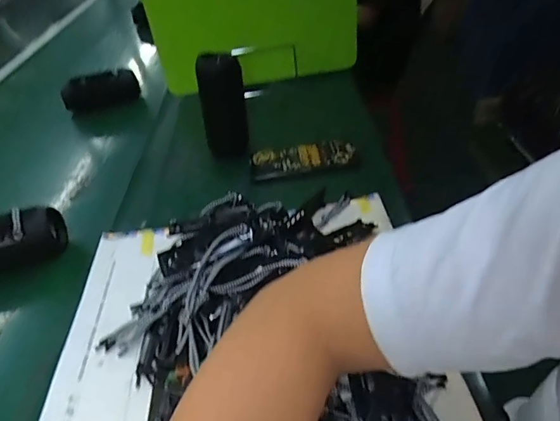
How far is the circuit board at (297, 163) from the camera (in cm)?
63.5
